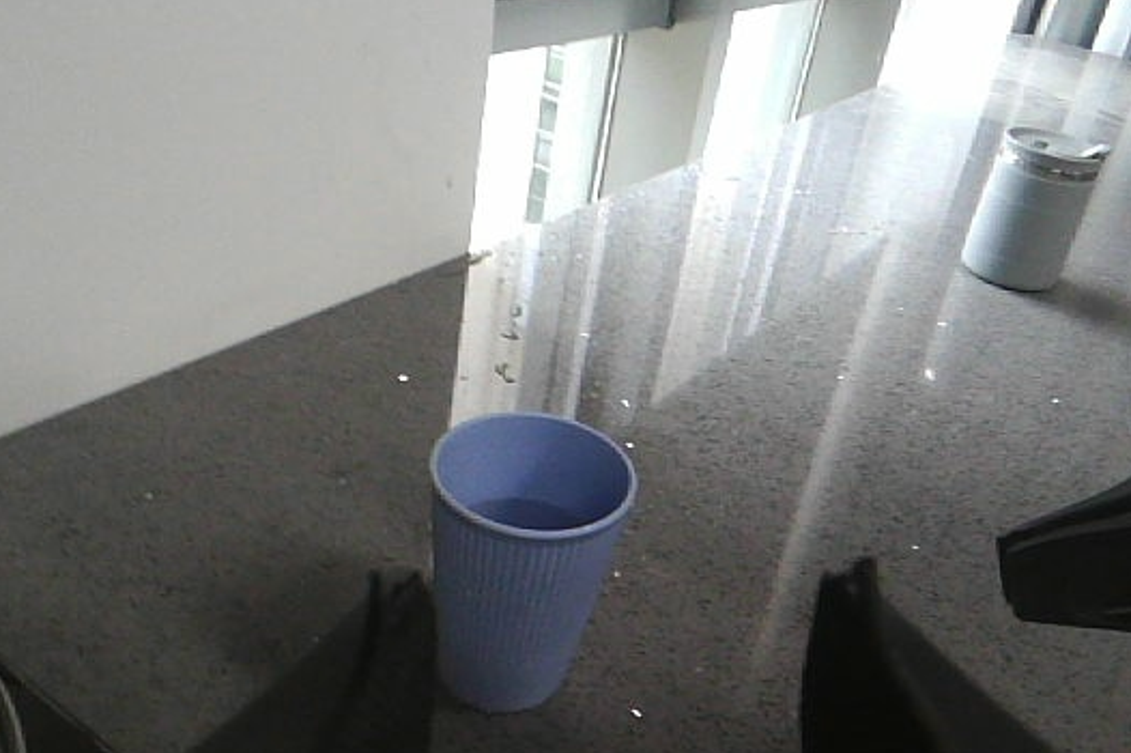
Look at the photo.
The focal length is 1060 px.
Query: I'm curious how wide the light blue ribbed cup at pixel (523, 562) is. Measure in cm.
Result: 7.2cm.
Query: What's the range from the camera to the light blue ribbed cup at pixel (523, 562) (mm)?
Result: 392mm.
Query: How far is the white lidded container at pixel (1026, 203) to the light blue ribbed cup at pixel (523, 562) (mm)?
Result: 696mm.
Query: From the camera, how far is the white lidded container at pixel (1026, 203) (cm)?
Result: 93.2cm.
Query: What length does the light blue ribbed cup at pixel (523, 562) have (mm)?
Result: 121mm.
